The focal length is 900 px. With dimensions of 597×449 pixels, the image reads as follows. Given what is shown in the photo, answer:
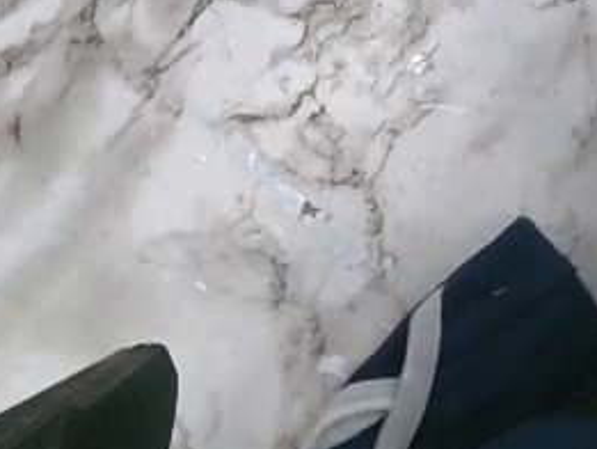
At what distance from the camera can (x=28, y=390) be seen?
0.251m

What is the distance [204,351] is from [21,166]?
0.072 meters

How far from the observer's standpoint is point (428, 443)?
0.251 m

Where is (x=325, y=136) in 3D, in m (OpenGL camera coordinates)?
(0.009, 0.027, -0.280)

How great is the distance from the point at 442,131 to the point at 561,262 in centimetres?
5.7

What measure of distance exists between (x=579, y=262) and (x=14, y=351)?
0.167 metres

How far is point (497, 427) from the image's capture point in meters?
0.251

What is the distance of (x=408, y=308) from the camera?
0.879 feet

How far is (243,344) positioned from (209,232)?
34 millimetres

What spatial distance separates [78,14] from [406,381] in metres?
0.144

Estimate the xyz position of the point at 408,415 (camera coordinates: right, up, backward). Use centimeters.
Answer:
(3.1, -5.4, -25.2)

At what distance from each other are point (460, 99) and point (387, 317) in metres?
0.076

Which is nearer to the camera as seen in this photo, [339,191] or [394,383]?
[394,383]

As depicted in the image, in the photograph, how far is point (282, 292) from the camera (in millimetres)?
266

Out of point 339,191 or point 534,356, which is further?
point 339,191

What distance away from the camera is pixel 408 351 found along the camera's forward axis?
0.838 ft

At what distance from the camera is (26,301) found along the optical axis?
0.258 m

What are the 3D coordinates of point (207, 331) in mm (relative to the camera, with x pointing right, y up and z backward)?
(-25, -30, -260)

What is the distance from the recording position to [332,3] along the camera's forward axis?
29.3cm

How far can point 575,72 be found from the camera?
0.974ft
